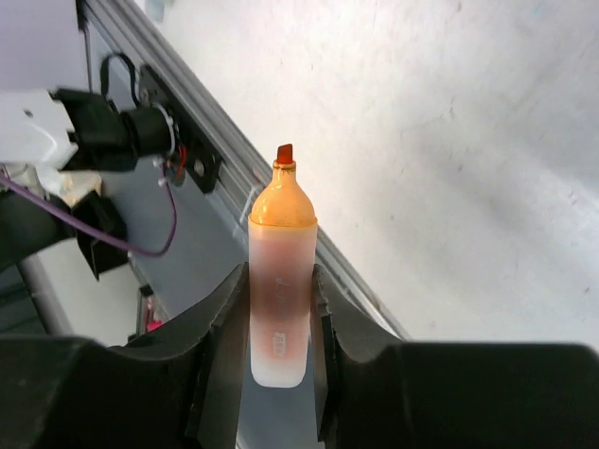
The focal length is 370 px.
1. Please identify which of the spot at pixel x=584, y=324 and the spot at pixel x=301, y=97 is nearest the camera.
spot at pixel x=584, y=324
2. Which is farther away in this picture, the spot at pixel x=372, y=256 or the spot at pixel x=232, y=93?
spot at pixel x=232, y=93
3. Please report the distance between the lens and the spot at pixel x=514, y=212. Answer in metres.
0.216
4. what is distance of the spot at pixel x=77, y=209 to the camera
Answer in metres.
0.837
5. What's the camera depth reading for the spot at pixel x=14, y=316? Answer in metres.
2.309
